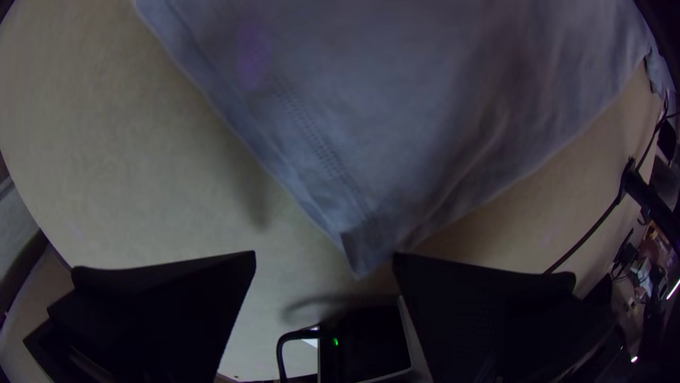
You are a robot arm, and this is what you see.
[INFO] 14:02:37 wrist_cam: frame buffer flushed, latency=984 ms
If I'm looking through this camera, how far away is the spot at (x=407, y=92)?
Depth: 9.2 centimetres.
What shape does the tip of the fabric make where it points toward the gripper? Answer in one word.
Triangle
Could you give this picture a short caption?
Gripper approaching a cloth corner
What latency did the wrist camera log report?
The log reported a latency of 984 ms.
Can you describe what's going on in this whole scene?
A wide-angle camera looks down at a greyish-blue cloth lying on a pale beige surface, with one corner pointing between two dark gripper fingers. Below the corner is a dark device with a small green light, and cables and other clutter show at the right edge.
